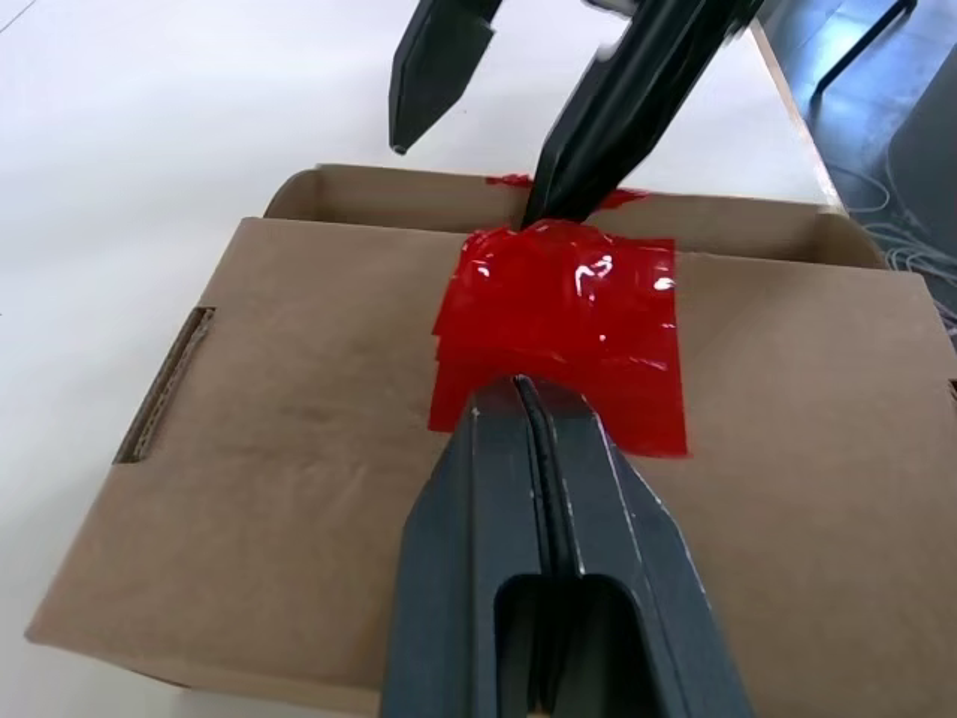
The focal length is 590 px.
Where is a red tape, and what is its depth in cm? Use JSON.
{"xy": [565, 302], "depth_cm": 11.2}
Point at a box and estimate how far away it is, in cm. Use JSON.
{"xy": [231, 561], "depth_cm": 9.1}
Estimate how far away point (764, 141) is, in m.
0.250
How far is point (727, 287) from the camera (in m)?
0.120
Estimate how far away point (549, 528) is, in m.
0.062
